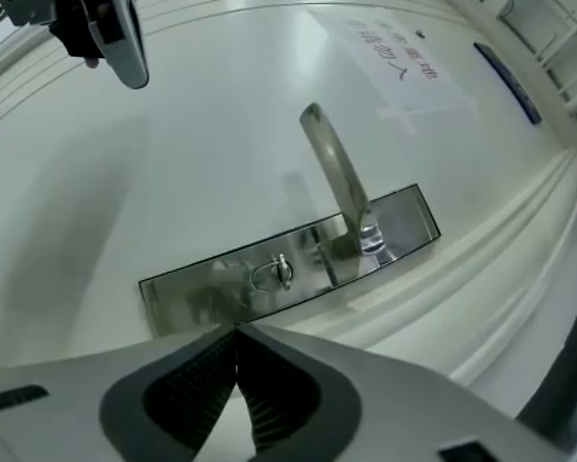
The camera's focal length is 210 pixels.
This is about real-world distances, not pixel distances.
Between the spot at pixel column 304, row 138 and the spot at pixel column 196, row 157, the distance is 13.0 cm.
The image puts the spot at pixel column 53, row 233 at a depth of 16.8 cm.
Of the spot at pixel column 138, row 108 and the spot at pixel column 388, row 104, the one sitting further away is the spot at pixel column 388, row 104.
